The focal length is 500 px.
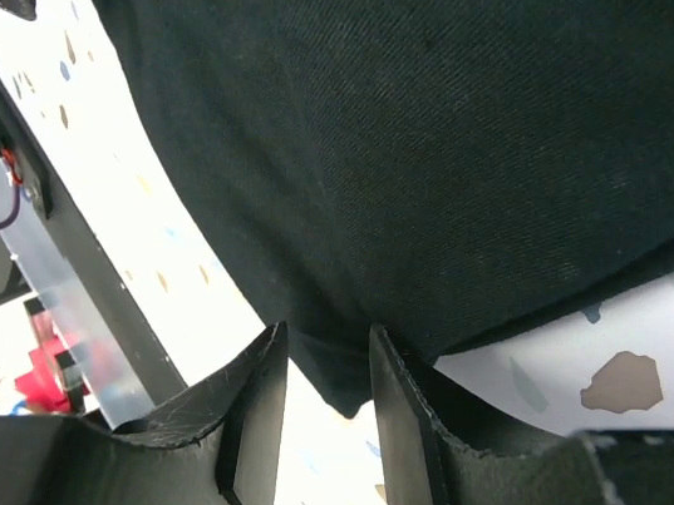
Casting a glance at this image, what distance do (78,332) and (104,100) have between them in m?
0.459

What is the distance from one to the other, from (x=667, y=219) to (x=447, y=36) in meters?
0.047

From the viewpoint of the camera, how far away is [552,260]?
0.304 ft

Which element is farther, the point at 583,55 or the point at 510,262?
the point at 510,262

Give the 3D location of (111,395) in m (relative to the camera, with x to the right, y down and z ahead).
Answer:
(-0.295, 0.187, 0.630)

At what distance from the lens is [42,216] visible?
0.476 m

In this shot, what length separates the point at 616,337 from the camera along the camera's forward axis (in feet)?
0.318

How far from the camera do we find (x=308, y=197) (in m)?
0.139

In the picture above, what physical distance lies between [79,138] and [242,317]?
177 mm

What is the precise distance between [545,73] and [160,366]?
1.220ft

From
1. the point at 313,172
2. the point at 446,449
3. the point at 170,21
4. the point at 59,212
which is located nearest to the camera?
the point at 446,449

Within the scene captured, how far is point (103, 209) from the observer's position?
337 millimetres

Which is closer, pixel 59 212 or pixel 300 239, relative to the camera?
pixel 300 239

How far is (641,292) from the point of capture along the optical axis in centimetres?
9.0

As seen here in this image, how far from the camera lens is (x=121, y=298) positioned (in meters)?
0.392

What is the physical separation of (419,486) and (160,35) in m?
0.155

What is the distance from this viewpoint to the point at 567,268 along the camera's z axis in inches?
3.60

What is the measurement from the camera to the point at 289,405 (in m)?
0.233

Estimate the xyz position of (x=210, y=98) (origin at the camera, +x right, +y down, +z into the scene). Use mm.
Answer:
(-39, -47, 154)

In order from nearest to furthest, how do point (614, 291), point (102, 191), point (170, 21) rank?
point (614, 291), point (170, 21), point (102, 191)

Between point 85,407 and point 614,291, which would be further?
point 85,407

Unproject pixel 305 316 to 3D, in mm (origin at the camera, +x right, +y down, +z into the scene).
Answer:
(-10, 20, 156)

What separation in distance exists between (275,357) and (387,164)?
0.053 m
